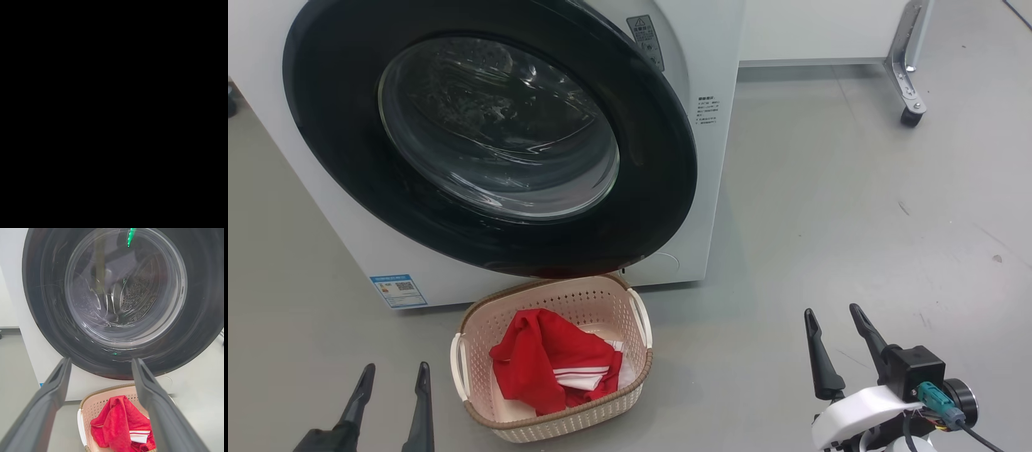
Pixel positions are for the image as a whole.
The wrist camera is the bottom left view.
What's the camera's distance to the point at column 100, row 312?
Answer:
0.476m or so.
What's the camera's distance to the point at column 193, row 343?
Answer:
0.396m or so.
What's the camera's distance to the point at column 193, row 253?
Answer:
0.355m or so.
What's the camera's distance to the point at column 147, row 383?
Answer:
0.079m or so.
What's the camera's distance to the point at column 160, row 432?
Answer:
0.059m or so.
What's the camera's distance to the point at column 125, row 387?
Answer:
0.533m or so.
